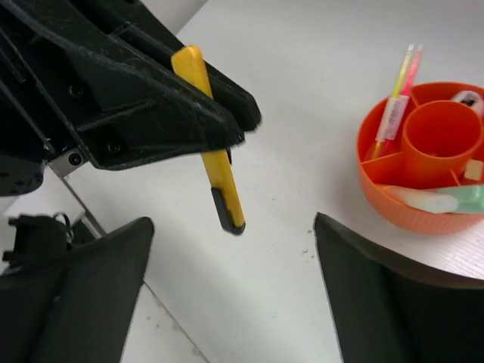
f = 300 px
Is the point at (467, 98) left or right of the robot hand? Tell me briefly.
My answer: right.
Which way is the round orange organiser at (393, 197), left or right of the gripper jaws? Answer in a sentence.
For the round orange organiser at (393, 197), it's right.
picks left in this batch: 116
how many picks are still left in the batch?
There are 116 picks left in the batch.
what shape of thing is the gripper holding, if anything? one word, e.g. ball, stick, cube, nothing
Stick
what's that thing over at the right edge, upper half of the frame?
It's a round orange organiser with compartments and a few items in it.
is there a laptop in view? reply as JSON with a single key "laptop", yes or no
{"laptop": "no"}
